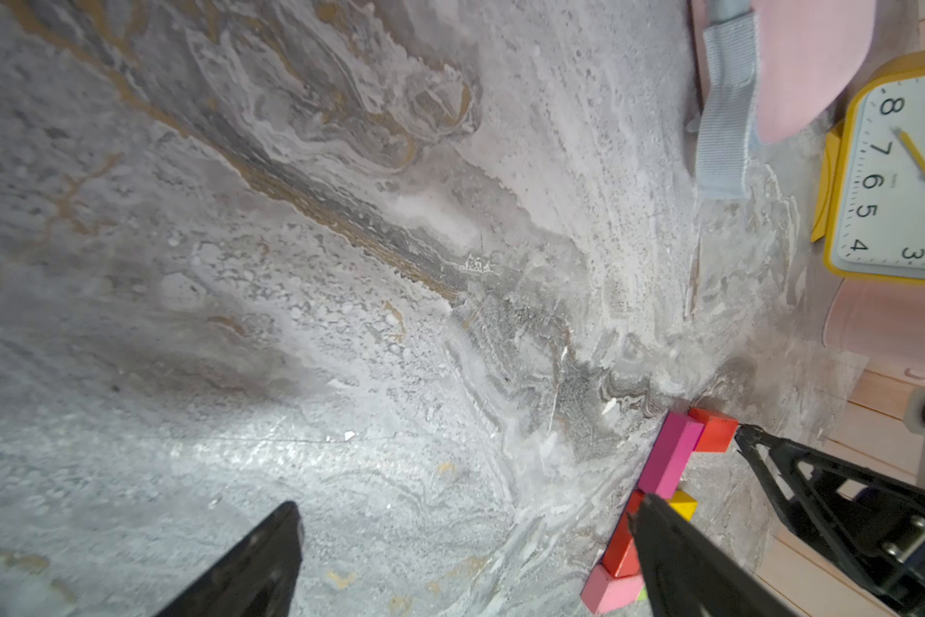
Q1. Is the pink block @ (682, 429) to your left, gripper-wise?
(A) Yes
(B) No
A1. B

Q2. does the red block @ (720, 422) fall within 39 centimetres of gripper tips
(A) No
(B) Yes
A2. B

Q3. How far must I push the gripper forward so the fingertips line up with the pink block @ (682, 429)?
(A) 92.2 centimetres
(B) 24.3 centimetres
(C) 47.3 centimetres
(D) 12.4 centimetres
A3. D

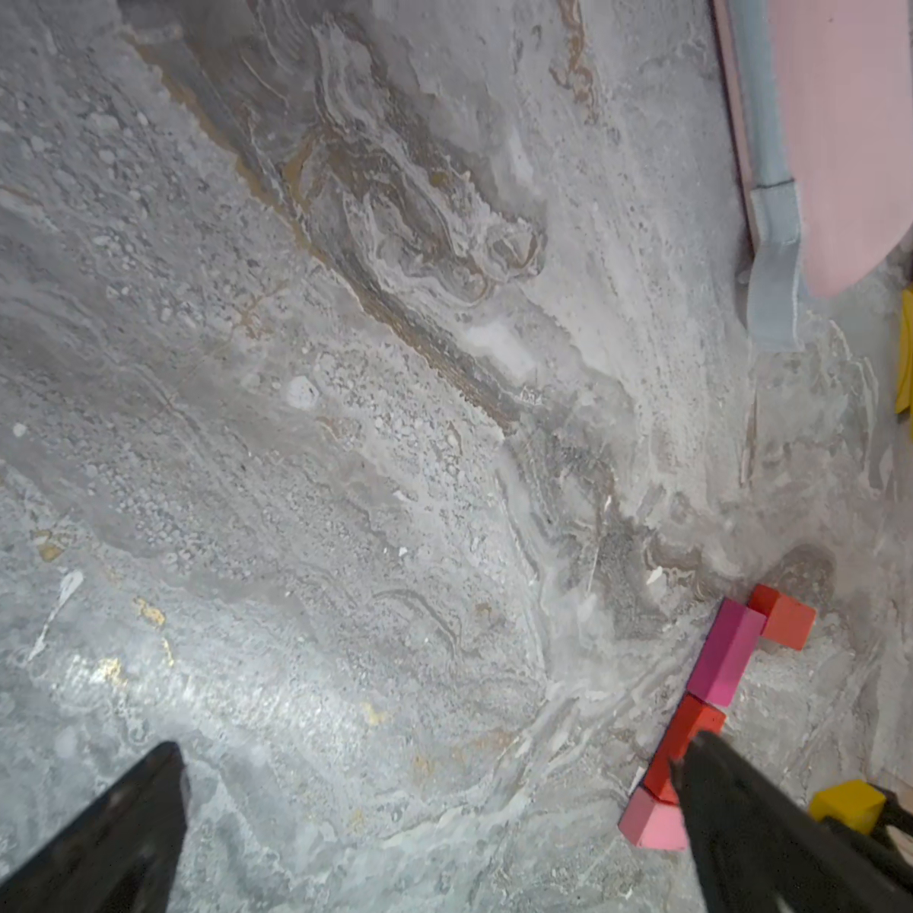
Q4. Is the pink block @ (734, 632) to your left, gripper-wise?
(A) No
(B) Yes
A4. A

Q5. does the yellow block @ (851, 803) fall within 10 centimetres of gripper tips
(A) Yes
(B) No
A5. B

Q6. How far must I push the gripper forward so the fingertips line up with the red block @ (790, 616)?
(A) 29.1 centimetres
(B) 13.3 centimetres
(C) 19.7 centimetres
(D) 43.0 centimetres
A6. C

